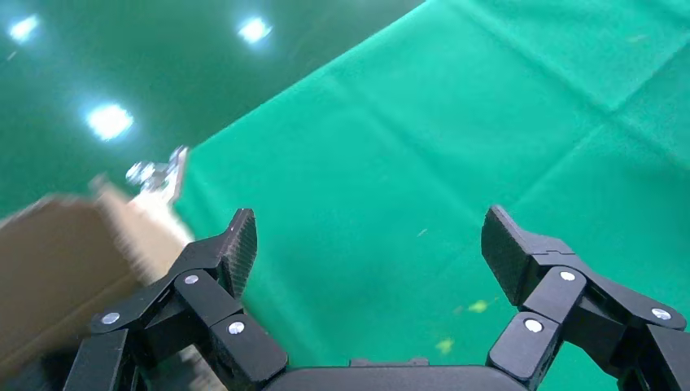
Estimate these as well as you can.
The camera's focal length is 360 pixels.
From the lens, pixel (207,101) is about 47.6 cm away.
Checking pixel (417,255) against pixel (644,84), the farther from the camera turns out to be pixel (644,84).
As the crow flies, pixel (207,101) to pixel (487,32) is 43.9 cm.
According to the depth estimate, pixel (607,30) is 57.9 cm from the camera.
